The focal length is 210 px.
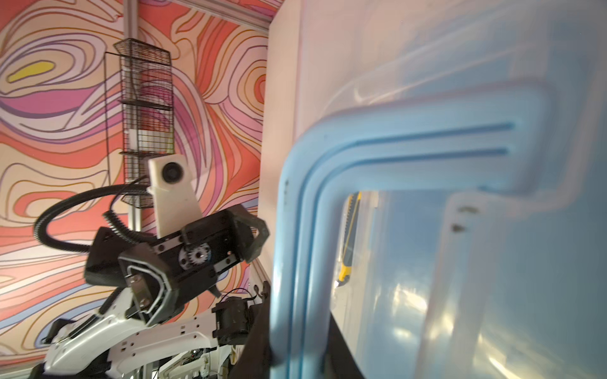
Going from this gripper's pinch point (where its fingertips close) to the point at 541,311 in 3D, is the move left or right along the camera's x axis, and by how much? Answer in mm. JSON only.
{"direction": "right", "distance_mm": 155}

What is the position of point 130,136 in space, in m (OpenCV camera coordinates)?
(-0.421, -0.128, 0.555)

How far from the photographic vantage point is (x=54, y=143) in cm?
56.8

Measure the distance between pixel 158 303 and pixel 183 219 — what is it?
0.306ft

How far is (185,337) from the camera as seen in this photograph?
0.431 meters

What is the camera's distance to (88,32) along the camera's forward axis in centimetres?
55.8

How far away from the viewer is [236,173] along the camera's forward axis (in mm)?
768

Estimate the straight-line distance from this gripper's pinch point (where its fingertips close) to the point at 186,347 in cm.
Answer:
46.8

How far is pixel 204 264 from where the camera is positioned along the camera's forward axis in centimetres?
23.4

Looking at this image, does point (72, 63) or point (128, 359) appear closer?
point (128, 359)

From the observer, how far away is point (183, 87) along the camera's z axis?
66.1 cm

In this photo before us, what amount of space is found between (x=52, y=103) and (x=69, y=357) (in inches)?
23.06

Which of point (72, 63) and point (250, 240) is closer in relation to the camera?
point (250, 240)

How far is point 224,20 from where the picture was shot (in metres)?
0.674

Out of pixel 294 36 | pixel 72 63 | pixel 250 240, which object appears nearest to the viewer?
pixel 250 240

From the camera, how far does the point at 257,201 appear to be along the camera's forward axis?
2.678ft

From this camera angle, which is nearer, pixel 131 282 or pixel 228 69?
pixel 131 282

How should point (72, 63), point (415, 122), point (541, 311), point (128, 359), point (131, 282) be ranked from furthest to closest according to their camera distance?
point (72, 63) → point (128, 359) → point (131, 282) → point (541, 311) → point (415, 122)

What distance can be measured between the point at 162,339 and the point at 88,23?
751mm

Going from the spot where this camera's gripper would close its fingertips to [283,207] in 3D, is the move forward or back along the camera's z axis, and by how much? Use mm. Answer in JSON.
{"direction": "back", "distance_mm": 36}

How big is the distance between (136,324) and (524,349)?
0.419 metres

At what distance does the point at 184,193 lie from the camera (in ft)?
0.787

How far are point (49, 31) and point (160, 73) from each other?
0.253 m

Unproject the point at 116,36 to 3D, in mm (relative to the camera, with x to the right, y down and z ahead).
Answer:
(-478, -390, 579)

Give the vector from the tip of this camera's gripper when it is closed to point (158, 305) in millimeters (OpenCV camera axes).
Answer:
(-106, 38, 77)

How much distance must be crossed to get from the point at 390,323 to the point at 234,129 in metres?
0.682

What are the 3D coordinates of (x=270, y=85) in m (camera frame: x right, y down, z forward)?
(-0.065, -0.298, 0.654)
